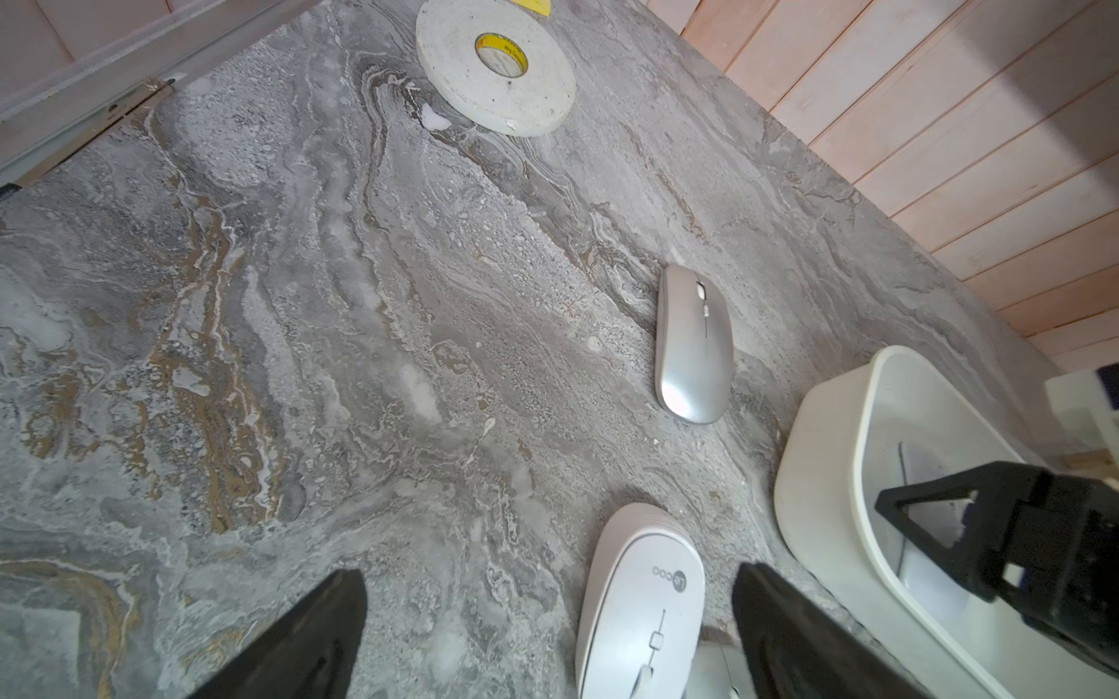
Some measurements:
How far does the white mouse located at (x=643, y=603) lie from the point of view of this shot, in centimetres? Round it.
18 cm
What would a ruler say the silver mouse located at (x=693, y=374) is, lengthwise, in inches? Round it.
4 in
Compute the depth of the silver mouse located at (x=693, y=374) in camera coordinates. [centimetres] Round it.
25 cm
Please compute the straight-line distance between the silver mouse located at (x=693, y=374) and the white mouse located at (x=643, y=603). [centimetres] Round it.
13 cm
